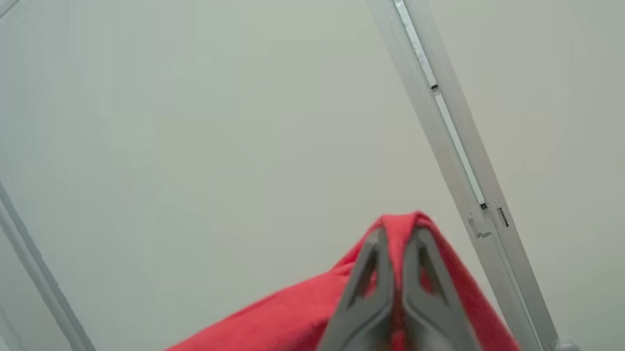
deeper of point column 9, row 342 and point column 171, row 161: Point column 9, row 342
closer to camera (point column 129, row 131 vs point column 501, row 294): Point column 501, row 294
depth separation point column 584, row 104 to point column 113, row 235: 43 centimeters
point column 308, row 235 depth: 83 centimeters
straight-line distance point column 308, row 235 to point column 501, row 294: 36 centimeters
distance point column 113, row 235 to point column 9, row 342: 46 centimeters
